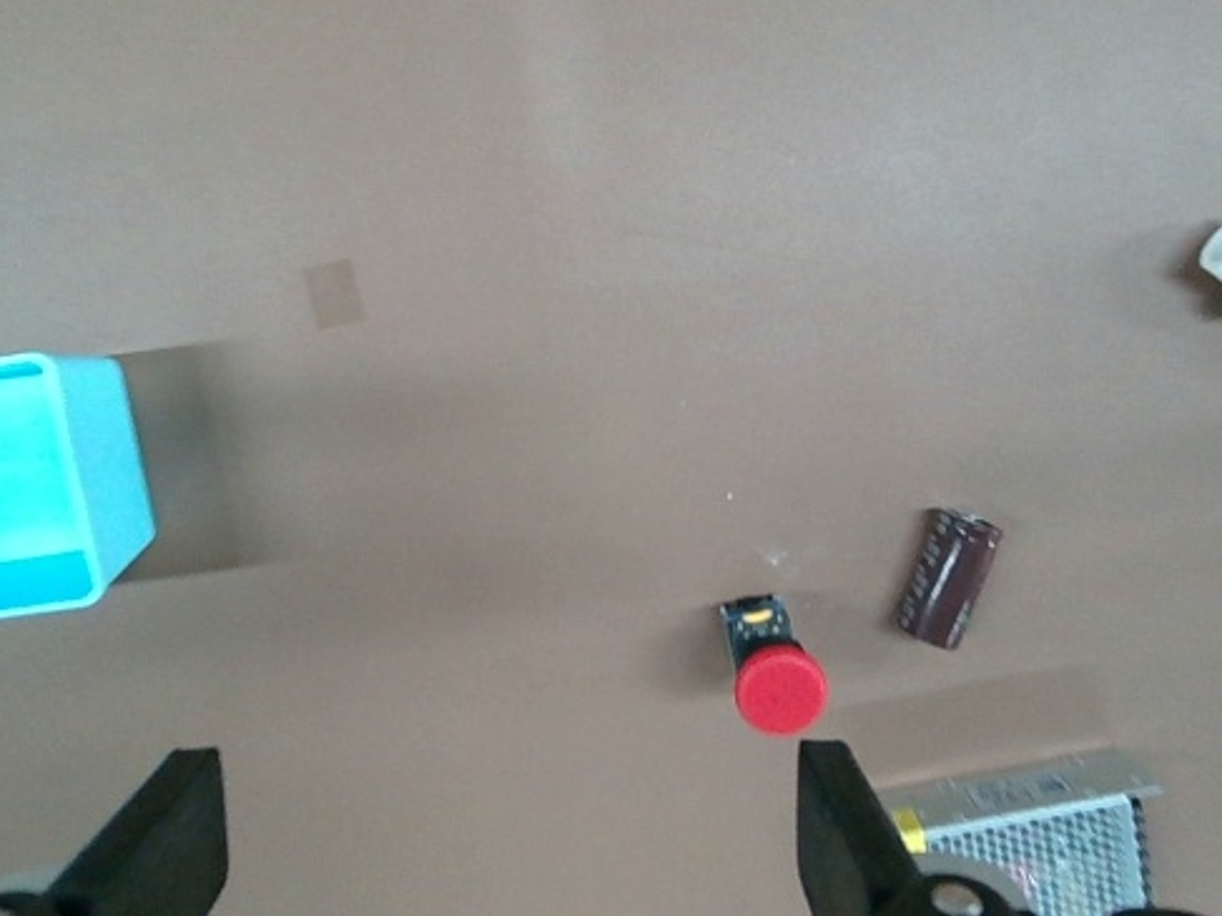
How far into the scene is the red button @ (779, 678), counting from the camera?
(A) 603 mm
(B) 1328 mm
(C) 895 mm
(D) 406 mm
(D) 406 mm
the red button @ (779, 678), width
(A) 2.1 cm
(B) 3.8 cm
(B) 3.8 cm
